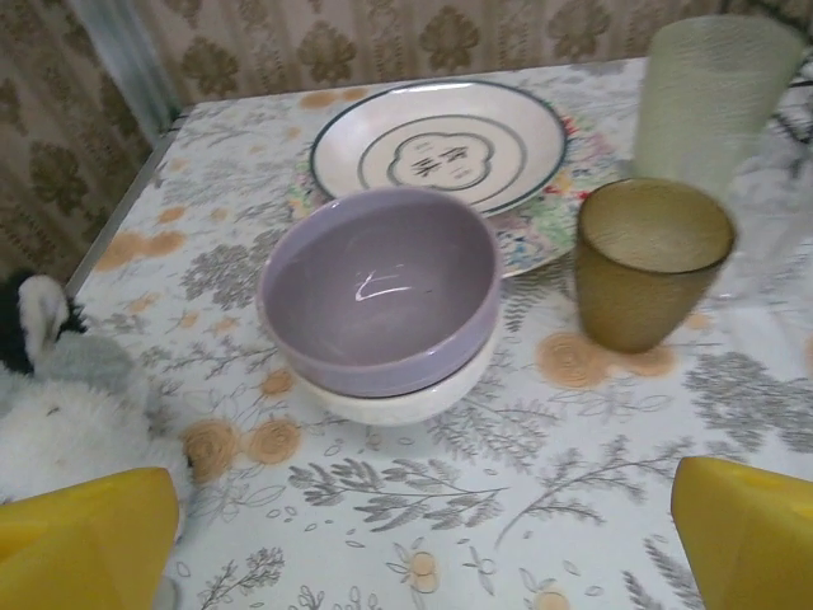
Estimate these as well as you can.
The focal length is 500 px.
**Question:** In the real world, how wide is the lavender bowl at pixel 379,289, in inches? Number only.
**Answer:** 4.3

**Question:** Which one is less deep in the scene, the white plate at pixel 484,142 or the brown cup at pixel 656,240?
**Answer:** brown cup

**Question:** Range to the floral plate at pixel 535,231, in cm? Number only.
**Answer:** 34.1

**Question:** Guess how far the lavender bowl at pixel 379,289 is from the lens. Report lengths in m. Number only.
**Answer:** 0.279

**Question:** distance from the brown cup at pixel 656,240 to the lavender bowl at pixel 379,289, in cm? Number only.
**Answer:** 15.4

